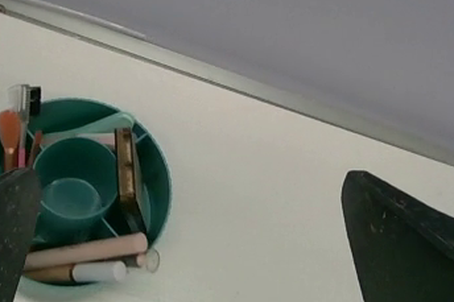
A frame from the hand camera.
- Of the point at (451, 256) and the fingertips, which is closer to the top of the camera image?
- the fingertips
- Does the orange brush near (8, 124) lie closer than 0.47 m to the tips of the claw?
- yes
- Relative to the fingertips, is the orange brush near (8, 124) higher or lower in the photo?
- higher
